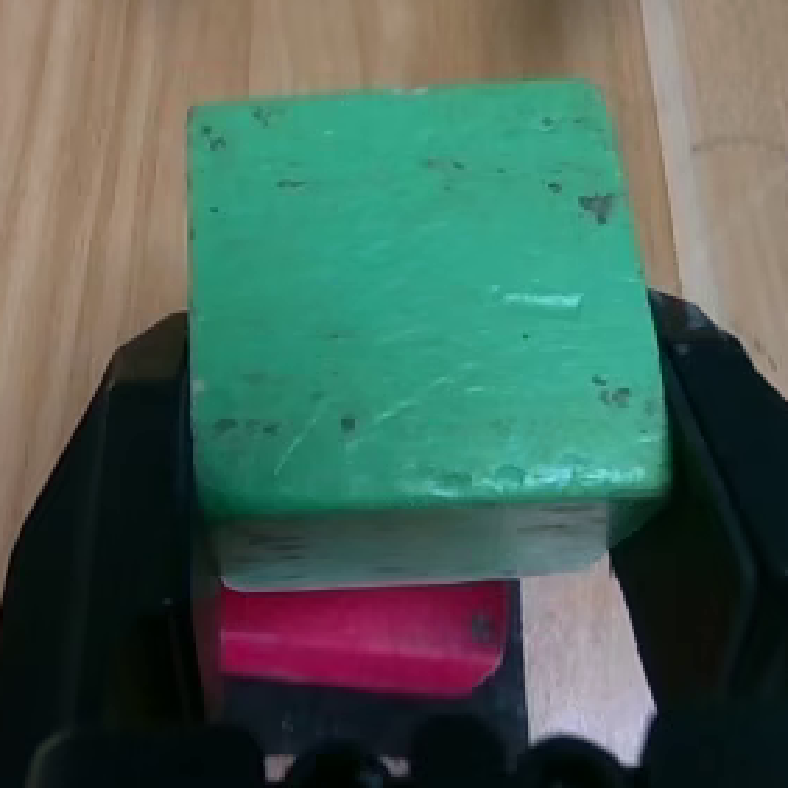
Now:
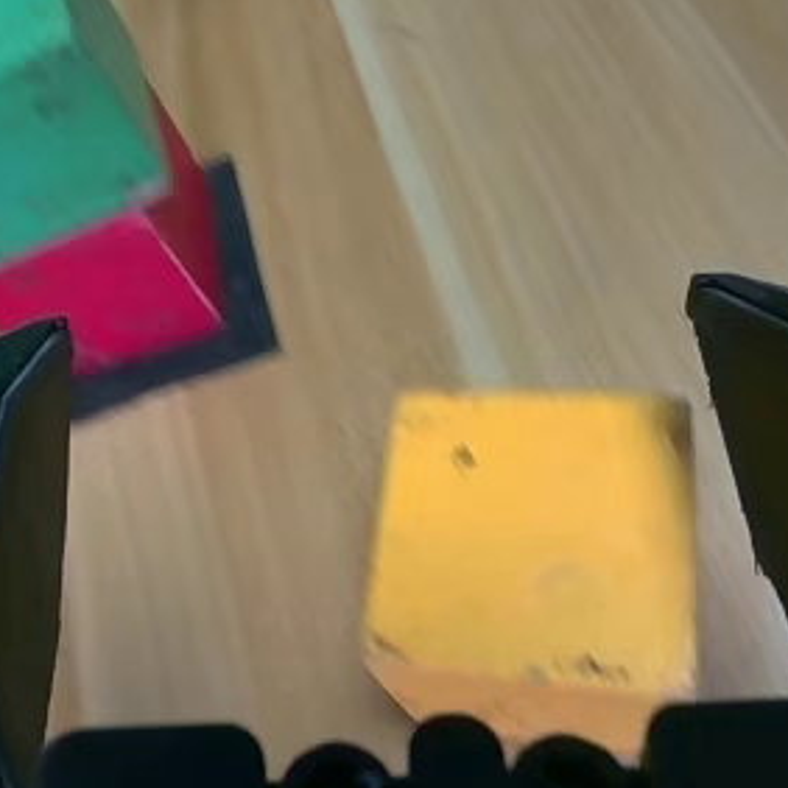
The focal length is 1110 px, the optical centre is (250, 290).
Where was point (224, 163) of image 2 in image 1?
hidden
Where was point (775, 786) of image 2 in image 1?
on the gripper
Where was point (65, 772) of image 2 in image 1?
on the gripper
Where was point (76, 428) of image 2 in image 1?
hidden
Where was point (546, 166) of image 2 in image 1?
out of view
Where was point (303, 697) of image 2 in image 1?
out of view
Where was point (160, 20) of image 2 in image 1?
hidden
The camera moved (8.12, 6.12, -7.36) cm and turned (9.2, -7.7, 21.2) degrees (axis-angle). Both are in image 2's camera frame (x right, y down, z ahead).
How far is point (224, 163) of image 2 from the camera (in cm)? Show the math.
In image 1: hidden, so can't triangulate
Depth by eye ≈ 24.6 cm
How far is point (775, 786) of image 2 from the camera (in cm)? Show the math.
In image 1: it moves with the camera, so can't triangulate
Depth by eye ≈ 5.9 cm
